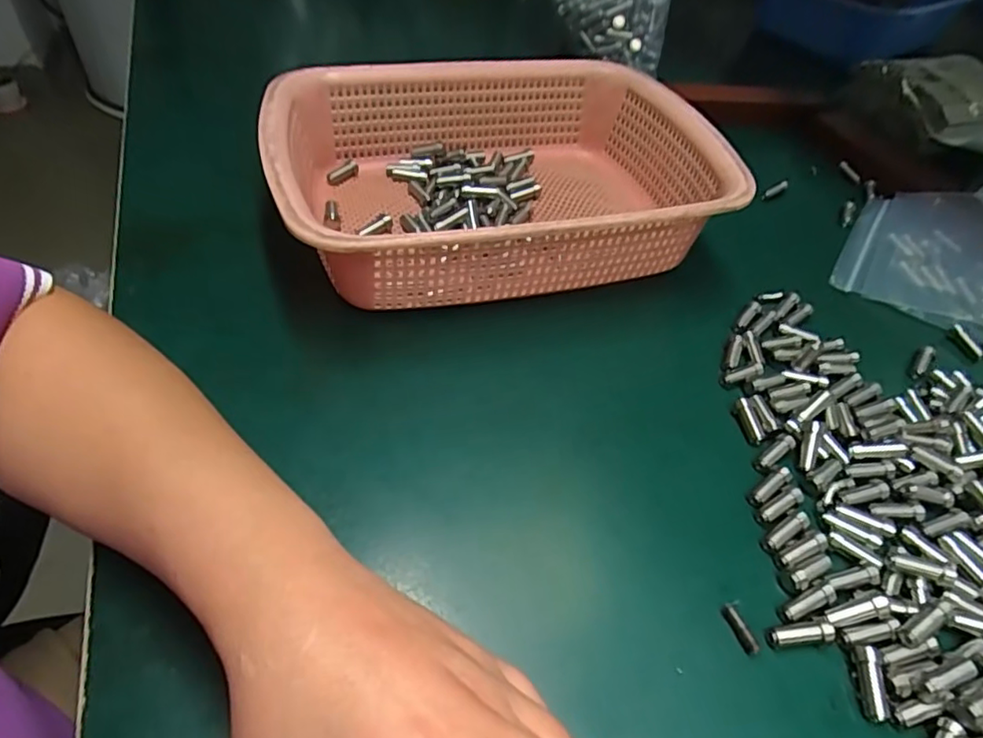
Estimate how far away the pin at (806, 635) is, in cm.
25.8
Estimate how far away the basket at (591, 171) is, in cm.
41.5
